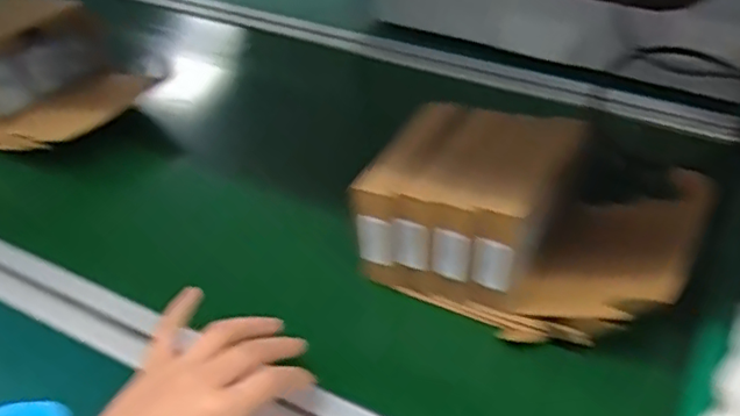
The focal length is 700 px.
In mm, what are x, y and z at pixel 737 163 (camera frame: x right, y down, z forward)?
(289, -35, 552)

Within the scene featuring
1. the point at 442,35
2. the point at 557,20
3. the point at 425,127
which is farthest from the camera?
the point at 442,35

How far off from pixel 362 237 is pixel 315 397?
114 mm

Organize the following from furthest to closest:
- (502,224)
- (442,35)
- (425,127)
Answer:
1. (442,35)
2. (425,127)
3. (502,224)

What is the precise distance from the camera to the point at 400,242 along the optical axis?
462mm

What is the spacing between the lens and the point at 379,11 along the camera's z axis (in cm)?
74.8

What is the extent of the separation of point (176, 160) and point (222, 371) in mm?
466

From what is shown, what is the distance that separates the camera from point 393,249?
1.526ft

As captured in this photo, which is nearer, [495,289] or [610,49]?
[495,289]

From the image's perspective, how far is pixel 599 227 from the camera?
1.607 ft

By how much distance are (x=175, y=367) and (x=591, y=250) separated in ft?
0.912

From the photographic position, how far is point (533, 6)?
0.682 meters

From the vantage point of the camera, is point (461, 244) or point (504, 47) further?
point (504, 47)

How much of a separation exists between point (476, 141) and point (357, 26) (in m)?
0.342

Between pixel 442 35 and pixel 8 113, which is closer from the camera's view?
pixel 8 113

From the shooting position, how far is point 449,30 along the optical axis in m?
0.736

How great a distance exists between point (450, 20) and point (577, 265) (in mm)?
362

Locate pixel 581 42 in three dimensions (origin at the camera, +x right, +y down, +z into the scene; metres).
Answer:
(0.195, -0.153, 0.648)

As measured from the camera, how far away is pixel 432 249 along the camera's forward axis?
1.501 ft

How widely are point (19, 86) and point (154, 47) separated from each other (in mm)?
905

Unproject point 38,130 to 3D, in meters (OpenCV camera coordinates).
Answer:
(-0.318, -0.074, 0.675)

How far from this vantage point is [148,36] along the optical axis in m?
1.394

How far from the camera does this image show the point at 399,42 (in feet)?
2.613
